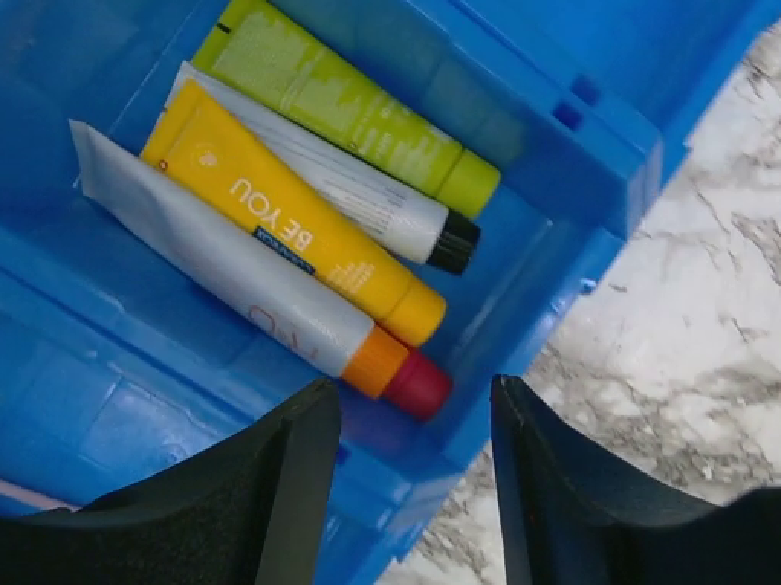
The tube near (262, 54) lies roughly 20.3 cm from the fingertips.
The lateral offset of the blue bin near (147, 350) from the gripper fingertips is 8.7 cm to the left.
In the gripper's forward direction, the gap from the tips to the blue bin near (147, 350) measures 3.3 cm.
